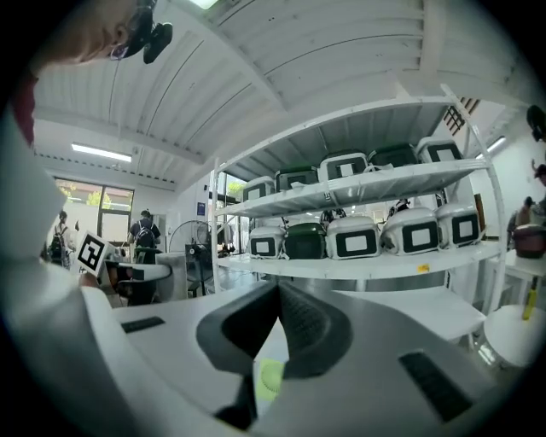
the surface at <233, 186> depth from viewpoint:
486 cm
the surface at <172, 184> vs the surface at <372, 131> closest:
The surface at <372, 131>
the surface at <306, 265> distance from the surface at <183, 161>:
320 cm
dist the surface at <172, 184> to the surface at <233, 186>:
220 cm
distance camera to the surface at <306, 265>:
68 cm
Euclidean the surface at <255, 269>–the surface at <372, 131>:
127 cm
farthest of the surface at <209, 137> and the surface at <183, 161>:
The surface at <183, 161>
